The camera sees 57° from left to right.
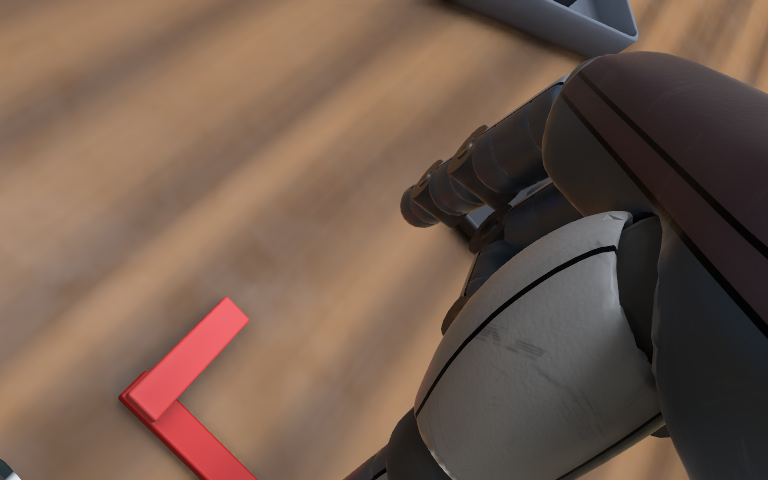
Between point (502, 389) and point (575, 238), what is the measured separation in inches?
0.74

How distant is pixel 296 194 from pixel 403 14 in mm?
137

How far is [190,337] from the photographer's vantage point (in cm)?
23.3

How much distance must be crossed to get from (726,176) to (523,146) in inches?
2.44

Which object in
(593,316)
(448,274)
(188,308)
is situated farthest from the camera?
(448,274)

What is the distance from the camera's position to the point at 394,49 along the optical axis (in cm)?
35.6

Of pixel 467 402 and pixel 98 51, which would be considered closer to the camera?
pixel 467 402

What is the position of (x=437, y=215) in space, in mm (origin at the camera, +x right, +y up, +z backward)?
(13, 6, -171)

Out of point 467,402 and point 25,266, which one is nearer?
point 467,402

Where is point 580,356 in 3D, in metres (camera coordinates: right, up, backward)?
(0.021, -0.012, -0.075)

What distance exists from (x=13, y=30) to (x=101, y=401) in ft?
0.429

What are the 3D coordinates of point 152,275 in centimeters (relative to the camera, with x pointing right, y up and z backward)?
(-7.8, -1.2, -24.0)

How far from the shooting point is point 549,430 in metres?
0.079

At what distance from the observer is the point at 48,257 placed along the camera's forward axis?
22.3 cm

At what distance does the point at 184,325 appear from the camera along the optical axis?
0.787 ft

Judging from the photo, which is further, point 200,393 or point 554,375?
point 200,393

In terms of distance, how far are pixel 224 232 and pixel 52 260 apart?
60 millimetres

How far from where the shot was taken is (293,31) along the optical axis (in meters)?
0.321

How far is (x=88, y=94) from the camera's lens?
25.2cm

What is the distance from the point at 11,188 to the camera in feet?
0.736

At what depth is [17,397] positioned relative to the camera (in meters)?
0.204

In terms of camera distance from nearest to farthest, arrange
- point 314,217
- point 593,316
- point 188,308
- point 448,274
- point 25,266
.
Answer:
1. point 593,316
2. point 25,266
3. point 188,308
4. point 314,217
5. point 448,274

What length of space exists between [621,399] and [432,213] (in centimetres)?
10.0
